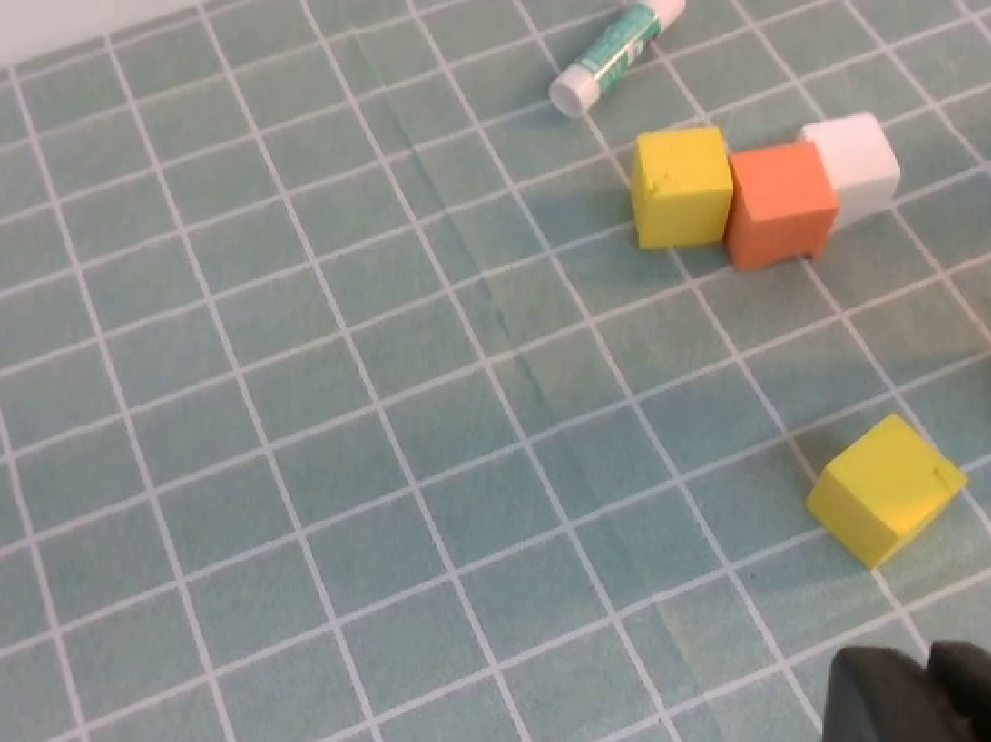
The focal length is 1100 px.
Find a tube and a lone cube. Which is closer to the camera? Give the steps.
Tube: pixel (614, 57), depth ≈ 49.8 cm
Lone cube: pixel (883, 490), depth ≈ 38.1 cm
Depths: 38.1 < 49.8
Closer to the camera: lone cube
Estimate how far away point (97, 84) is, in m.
0.524
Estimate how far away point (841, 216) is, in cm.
46.6
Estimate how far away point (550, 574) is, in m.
0.408
